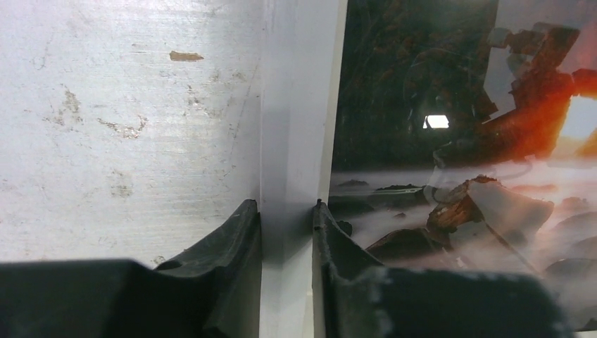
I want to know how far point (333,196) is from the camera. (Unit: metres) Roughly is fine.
Approx. 0.16m.
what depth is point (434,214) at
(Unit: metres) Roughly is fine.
Approx. 0.17m.
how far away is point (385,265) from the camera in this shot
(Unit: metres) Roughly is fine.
Approx. 0.07m.
